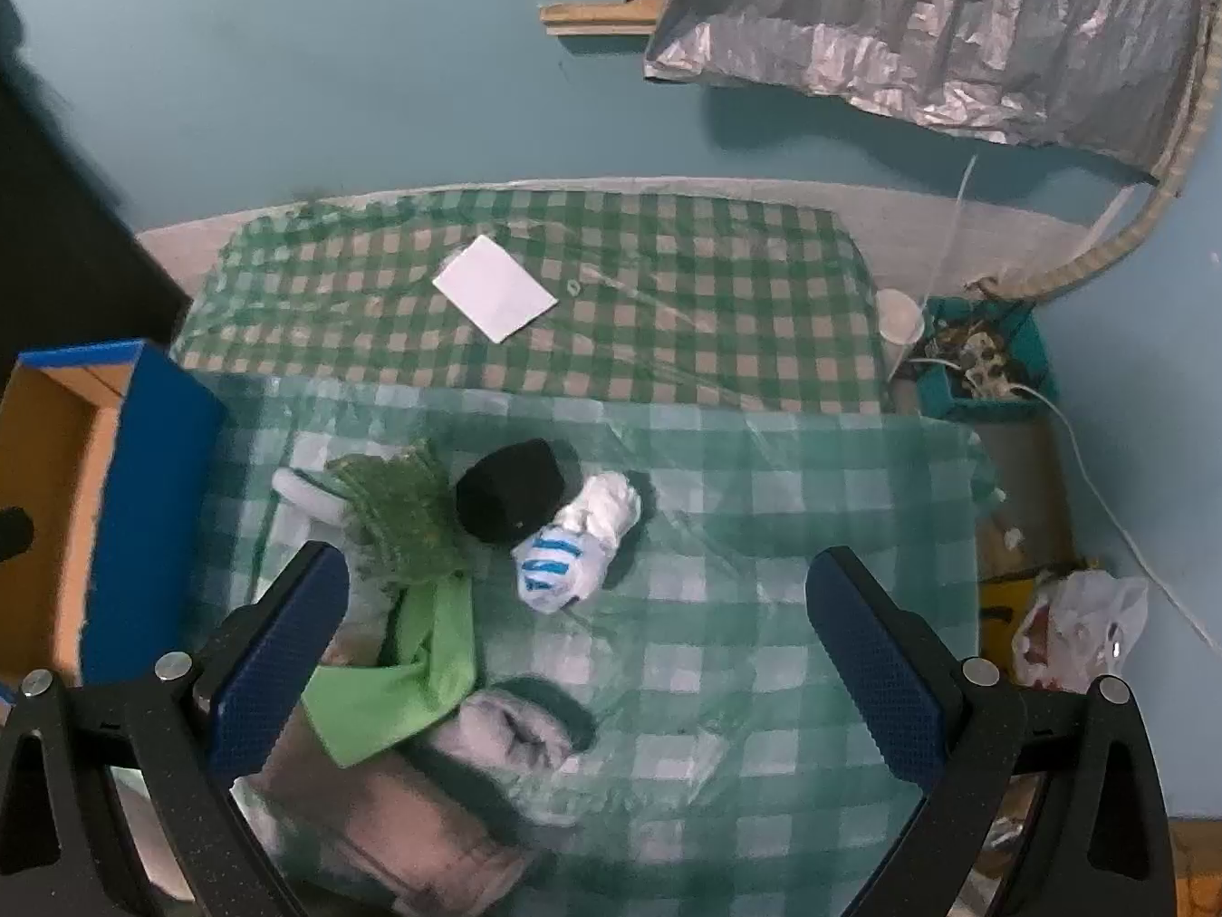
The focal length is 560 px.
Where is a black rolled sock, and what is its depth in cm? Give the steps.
Pixel: (508, 492)
Endpoints: (463, 528), (558, 459)
Size in pixels = √((558 - 463)² + (528 - 459)²) = 117 px
Actual size ≈ 7.4 cm
Distance = focal length × actual size / size in pixels = 560 × 7.4 / 117 = 35.4 cm
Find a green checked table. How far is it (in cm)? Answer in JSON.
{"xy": [780, 497], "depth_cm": 35.4}
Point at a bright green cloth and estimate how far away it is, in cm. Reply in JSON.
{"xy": [404, 678], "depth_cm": 29.2}
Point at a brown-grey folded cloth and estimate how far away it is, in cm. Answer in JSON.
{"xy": [408, 832], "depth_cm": 23.0}
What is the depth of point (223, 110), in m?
0.702
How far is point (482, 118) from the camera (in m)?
0.765
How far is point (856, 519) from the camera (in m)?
0.340
